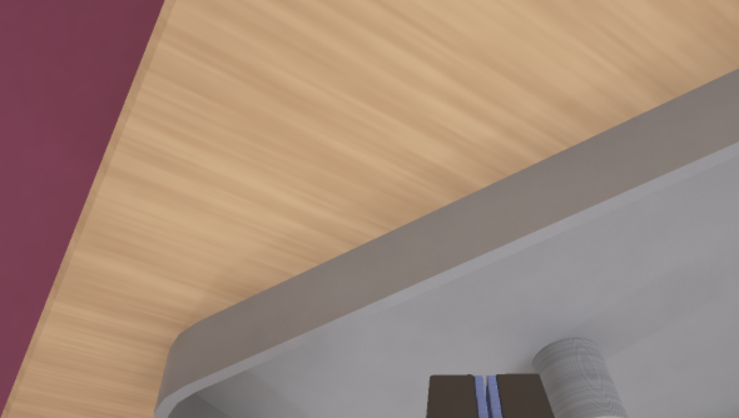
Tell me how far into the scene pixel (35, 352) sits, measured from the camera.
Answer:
Roughly 20 centimetres.
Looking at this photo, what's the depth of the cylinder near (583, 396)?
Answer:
Roughly 19 centimetres.
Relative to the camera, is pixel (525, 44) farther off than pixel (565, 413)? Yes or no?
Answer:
No.
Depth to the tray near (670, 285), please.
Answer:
Roughly 19 centimetres.
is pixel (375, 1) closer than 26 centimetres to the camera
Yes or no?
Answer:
Yes.
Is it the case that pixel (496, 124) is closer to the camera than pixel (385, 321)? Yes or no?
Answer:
Yes.
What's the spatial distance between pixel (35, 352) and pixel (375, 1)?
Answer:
Roughly 16 centimetres.
